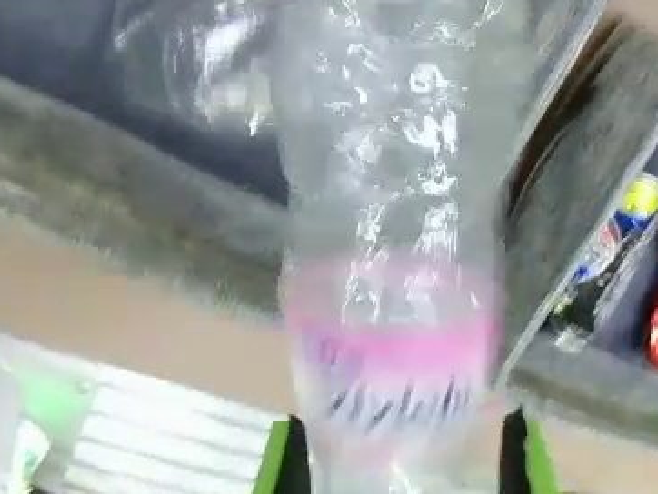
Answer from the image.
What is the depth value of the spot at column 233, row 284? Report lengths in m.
I'd estimate 0.283 metres.
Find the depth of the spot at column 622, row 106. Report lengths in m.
It's roughly 0.309 metres from the lens.
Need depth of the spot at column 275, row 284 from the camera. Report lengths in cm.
I'd estimate 31.6 centimetres.
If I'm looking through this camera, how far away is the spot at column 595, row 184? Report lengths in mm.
308 millimetres.
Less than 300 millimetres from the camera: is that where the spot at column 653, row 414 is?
No.
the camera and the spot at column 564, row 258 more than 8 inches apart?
Yes.
